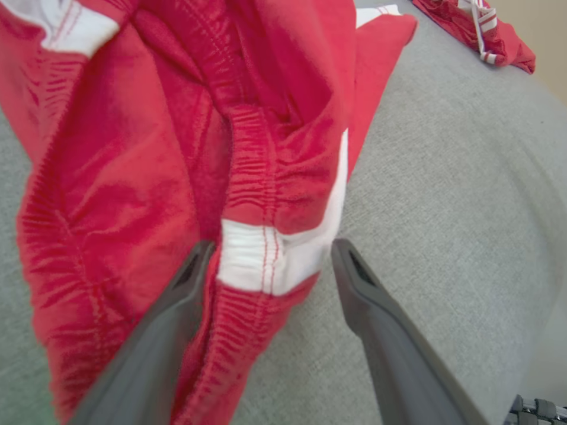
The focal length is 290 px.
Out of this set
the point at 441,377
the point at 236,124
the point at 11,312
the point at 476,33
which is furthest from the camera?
the point at 476,33

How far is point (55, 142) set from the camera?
0.289 ft

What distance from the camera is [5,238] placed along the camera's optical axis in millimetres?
89

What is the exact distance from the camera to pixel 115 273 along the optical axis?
8.9cm

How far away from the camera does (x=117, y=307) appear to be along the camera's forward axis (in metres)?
0.086

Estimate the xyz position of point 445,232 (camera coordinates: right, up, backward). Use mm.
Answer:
(89, -11, -165)

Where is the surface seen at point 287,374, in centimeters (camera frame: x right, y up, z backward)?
(0.1, -5.6, -10.2)

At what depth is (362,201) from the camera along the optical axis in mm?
151

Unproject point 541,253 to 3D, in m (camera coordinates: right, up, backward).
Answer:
(0.175, -0.028, -0.203)

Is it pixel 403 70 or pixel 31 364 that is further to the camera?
pixel 403 70

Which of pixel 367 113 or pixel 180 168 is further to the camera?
pixel 367 113

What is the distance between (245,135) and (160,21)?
0.070 m

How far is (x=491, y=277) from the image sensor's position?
6.57 inches

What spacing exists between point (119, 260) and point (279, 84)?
3.48 inches

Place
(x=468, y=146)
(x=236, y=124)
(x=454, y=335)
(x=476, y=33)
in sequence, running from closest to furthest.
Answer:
(x=236, y=124), (x=454, y=335), (x=468, y=146), (x=476, y=33)

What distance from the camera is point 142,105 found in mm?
103

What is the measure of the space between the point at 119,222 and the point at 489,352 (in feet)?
0.563

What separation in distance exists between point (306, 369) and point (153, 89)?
0.117 meters

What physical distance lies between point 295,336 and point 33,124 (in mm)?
125

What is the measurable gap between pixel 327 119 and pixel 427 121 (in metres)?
0.145

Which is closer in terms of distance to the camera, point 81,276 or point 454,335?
point 81,276

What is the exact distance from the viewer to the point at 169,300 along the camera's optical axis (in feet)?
0.244

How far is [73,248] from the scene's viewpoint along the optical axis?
0.289 ft
